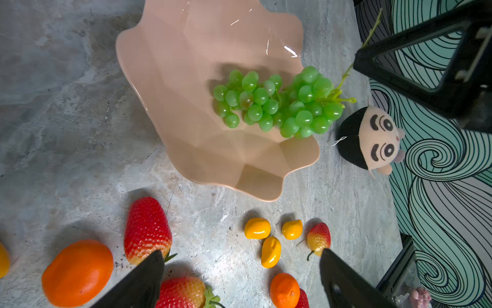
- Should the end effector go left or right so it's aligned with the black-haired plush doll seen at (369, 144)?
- right
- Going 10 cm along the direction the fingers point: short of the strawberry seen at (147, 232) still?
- no
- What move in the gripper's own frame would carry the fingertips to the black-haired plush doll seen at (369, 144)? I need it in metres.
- 0.236 m right, 0.036 m down, 0.231 m forward
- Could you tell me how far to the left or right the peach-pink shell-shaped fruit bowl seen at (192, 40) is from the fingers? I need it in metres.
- 0.060 m left
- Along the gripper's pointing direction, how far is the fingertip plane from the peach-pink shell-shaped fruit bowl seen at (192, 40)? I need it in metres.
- 0.183 m
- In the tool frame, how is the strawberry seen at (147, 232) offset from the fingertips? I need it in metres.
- 0.087 m left, 0.040 m down, 0.050 m forward
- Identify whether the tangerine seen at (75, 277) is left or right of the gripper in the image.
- left
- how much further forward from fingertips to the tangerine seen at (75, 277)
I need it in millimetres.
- 15 mm
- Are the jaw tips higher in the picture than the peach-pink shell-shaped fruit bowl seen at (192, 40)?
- no
